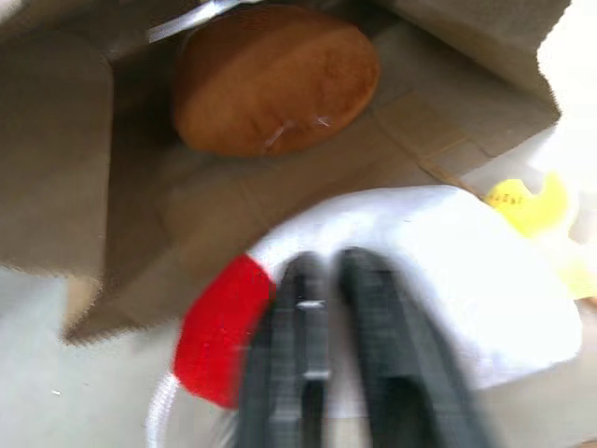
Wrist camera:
In camera coordinates, the spot at (376, 171) has a depth of 15.2cm.
The camera depth at the white chicken toy near (420, 271) is 9.1cm.
Judging by eye, the spot at (467, 226) is 9.6cm from the camera.
The nearer to the camera, of the spot at (201, 99) and the spot at (574, 342), is the spot at (574, 342).
The segment joining the white chicken toy near (420, 271) and the spot at (201, 99) has a length of 10.4cm.
Along the camera's viewing axis, the spot at (290, 259) is 9.4cm out.
